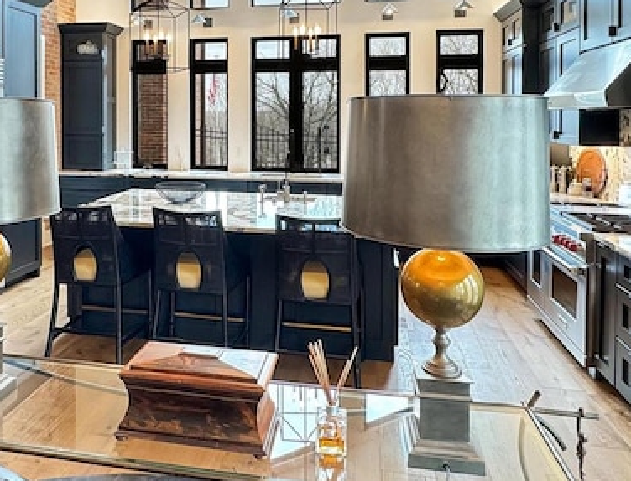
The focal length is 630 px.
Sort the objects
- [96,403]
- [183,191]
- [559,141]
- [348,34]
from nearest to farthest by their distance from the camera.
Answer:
[96,403], [183,191], [559,141], [348,34]

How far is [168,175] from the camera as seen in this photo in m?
7.40

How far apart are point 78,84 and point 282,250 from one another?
5164 millimetres

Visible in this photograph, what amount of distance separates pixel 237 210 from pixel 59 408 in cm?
273

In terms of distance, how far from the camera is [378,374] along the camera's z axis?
3.92 metres

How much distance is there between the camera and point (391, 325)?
13.4 ft

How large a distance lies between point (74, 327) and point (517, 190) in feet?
12.2

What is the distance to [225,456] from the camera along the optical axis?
147 cm

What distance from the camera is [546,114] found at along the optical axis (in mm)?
1299

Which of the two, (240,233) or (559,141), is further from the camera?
(559,141)

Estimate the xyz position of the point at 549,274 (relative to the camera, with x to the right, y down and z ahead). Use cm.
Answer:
(166, 24, 477)

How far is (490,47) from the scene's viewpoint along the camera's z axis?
7564mm

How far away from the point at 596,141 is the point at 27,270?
5154 mm

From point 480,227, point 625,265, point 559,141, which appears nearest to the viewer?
point 480,227

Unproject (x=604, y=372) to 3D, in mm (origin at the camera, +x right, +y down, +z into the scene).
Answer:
(1616, 745, 3815)

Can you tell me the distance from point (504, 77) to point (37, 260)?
5.55m

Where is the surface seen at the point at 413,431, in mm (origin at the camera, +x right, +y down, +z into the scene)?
(247, 494, 1686)

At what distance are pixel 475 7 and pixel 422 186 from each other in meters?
6.99

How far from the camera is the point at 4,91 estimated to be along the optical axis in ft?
17.0

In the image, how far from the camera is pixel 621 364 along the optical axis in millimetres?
3577

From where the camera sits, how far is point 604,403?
3662mm

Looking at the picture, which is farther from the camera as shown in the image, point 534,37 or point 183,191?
point 534,37

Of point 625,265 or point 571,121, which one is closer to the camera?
point 625,265
